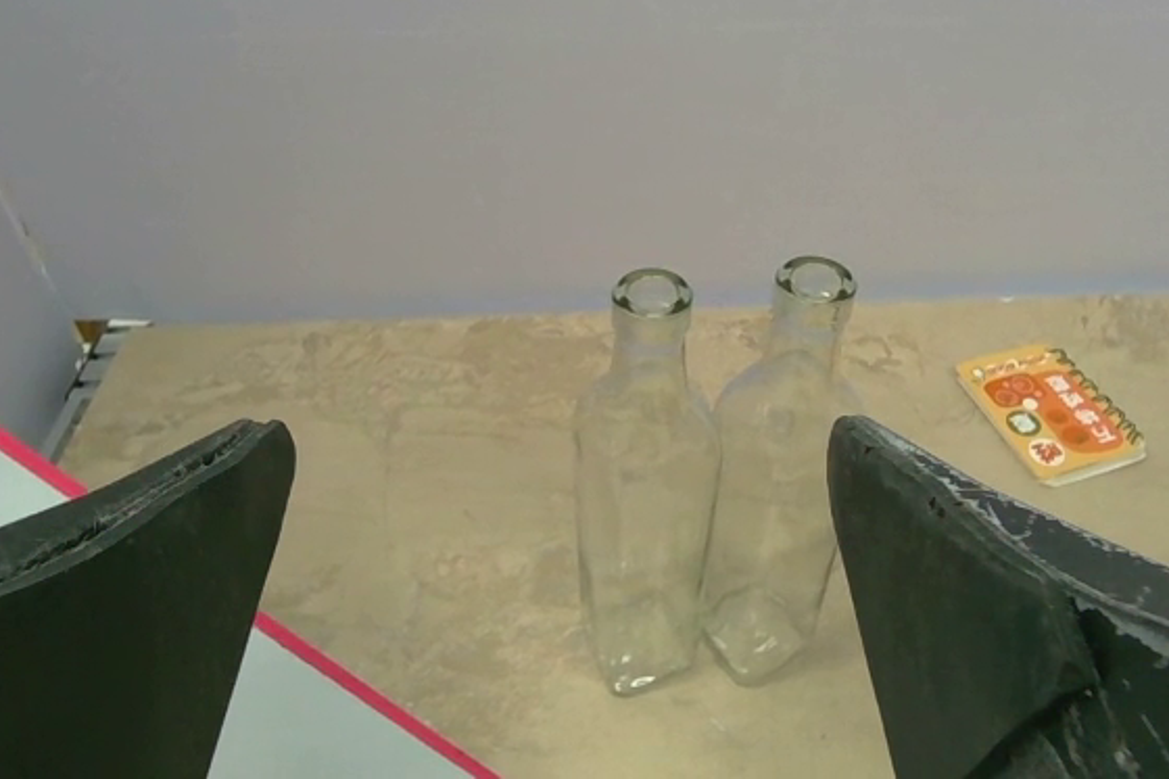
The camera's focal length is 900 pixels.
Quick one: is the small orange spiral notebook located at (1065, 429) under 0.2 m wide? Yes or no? Yes.
